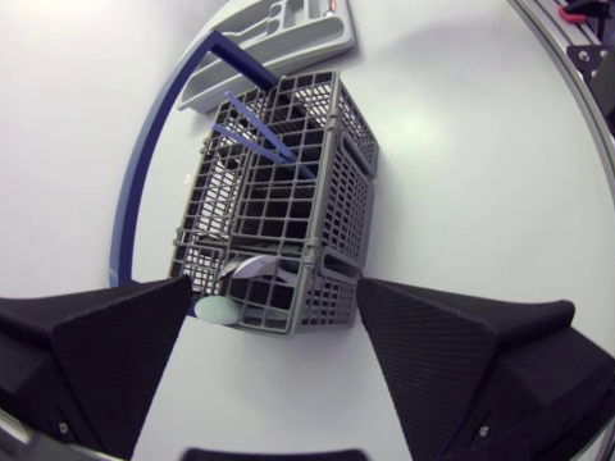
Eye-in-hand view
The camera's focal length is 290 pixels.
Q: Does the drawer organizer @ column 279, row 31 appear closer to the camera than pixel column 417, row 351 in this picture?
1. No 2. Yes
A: 1. No
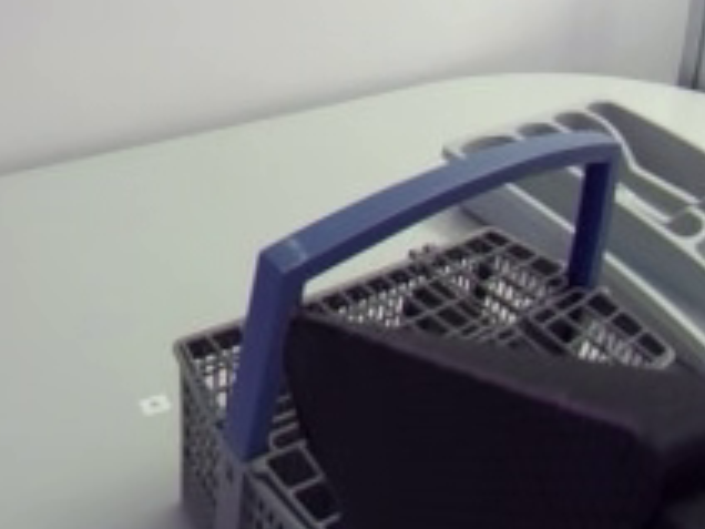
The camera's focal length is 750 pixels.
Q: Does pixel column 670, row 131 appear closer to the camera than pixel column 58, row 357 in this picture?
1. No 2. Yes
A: 1. No
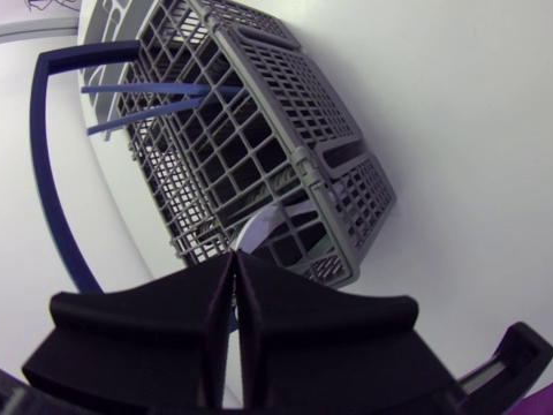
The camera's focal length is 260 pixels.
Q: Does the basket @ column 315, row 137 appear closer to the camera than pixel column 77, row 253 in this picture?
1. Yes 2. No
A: 2. No
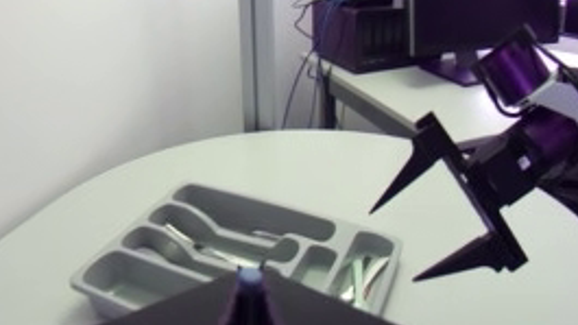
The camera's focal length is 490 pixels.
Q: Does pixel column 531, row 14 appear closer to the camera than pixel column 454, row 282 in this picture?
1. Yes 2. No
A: 2. No
